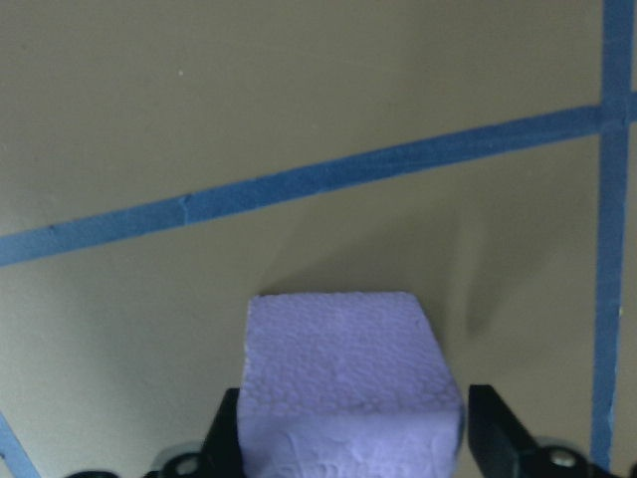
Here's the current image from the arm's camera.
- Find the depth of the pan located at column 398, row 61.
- I'd need a view that shows the pan, and this one doesn't.
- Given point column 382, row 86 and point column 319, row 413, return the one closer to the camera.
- point column 319, row 413
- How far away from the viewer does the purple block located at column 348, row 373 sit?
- 123 mm
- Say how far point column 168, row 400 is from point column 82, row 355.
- 37 mm
